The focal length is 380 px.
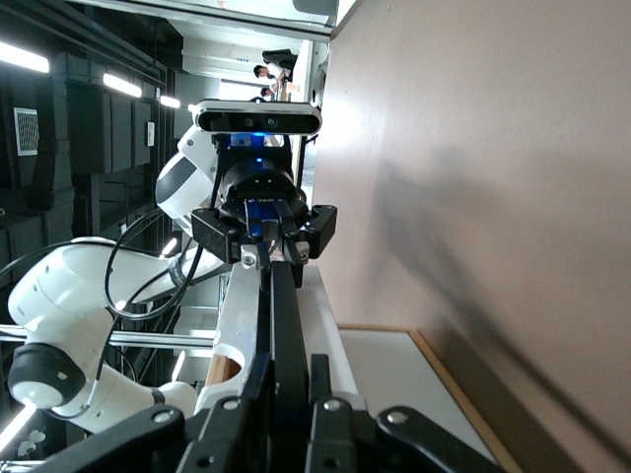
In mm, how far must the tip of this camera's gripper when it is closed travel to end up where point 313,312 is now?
65

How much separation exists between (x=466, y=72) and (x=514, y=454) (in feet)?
1.032

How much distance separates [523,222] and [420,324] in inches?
7.33

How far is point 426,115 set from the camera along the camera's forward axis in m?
0.438

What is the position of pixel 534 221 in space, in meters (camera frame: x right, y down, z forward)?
(0.142, -0.011, 0.248)

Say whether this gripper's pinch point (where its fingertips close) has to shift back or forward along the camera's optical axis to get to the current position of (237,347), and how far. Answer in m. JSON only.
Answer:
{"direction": "forward", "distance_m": 0.043}

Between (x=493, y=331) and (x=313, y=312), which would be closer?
(x=313, y=312)

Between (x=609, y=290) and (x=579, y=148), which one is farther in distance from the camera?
(x=579, y=148)

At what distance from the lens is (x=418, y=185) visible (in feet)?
1.462

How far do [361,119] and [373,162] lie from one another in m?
0.152

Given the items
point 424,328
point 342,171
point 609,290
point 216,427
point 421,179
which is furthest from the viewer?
point 342,171

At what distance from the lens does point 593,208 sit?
20.3 cm

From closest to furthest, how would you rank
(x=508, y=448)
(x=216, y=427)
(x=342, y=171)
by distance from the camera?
1. (x=216, y=427)
2. (x=508, y=448)
3. (x=342, y=171)

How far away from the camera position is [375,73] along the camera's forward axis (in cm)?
66.7

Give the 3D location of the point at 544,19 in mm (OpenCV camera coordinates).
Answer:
(152, -147, 253)

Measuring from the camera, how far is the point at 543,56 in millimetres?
250

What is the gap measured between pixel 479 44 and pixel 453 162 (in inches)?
4.06

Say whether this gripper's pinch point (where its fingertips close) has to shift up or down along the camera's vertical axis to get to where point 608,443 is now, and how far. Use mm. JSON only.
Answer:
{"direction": "down", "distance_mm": 40}

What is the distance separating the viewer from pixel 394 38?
0.575m

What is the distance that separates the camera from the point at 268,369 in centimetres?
14.7

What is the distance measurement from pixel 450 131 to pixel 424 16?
0.190 meters

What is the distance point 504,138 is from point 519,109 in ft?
0.076

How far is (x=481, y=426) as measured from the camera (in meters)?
0.267

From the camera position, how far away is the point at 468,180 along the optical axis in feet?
1.094

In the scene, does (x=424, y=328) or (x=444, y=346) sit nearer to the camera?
(x=444, y=346)

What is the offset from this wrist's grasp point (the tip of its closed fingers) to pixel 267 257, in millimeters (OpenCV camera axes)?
(-21, -47, 81)

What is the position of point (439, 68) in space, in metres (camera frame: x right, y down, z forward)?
(0.132, -0.185, 0.412)
